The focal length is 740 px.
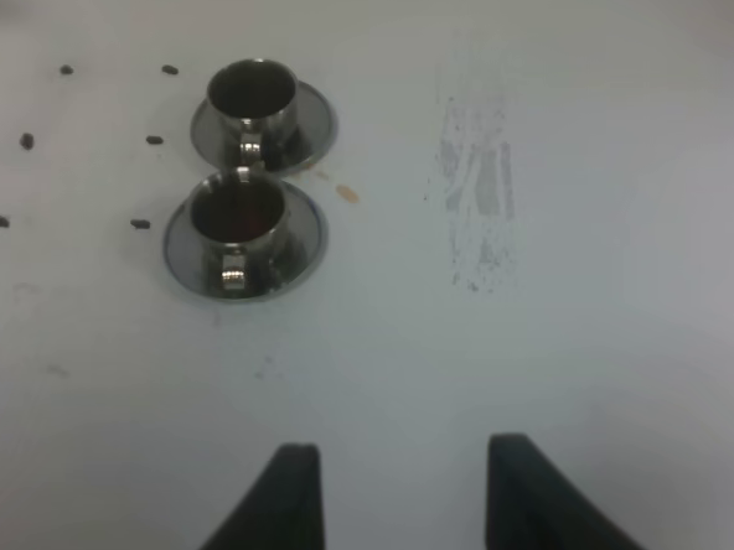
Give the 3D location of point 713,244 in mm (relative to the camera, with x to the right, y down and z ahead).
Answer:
(198, -17, 431)

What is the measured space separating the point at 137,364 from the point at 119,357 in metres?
0.011

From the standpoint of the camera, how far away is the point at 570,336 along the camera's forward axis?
398 mm

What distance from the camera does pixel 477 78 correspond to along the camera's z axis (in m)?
0.516

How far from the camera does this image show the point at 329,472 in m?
0.359

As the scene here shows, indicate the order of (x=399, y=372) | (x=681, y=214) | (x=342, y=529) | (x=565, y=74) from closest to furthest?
(x=342, y=529)
(x=399, y=372)
(x=681, y=214)
(x=565, y=74)

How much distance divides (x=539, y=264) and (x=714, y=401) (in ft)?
0.374

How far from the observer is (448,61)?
52.7 centimetres

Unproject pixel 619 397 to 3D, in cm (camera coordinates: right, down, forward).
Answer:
(12.7, 6.1, 37.7)

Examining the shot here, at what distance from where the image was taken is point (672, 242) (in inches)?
17.00

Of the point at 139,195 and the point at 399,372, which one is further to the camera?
the point at 139,195

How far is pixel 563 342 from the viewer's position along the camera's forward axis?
396mm

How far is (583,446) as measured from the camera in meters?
0.361

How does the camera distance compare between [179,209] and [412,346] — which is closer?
[412,346]

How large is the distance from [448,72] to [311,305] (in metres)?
0.208

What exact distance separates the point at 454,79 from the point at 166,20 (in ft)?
0.707

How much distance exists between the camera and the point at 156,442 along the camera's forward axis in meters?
0.371

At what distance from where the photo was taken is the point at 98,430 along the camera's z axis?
1.233 ft

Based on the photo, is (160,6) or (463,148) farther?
(160,6)

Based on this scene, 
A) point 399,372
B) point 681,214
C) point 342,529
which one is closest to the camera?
point 342,529

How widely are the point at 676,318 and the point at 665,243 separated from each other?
0.167ft

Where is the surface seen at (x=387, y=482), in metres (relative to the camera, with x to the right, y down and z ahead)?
(0.010, 0.099, 0.354)

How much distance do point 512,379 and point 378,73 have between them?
24.8 centimetres
